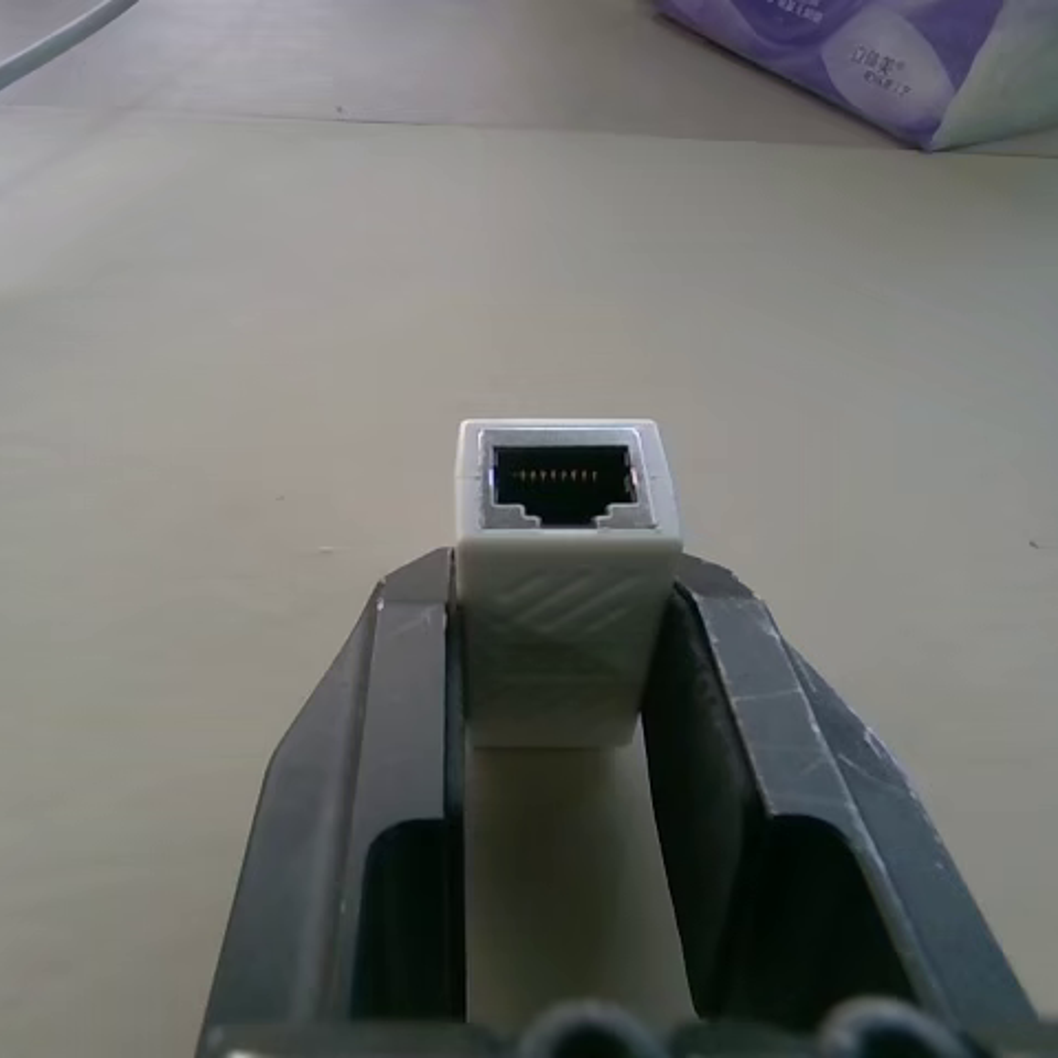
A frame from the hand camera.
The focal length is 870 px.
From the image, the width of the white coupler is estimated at 2.0 centimetres.
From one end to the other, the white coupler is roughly 3.5 centimetres.
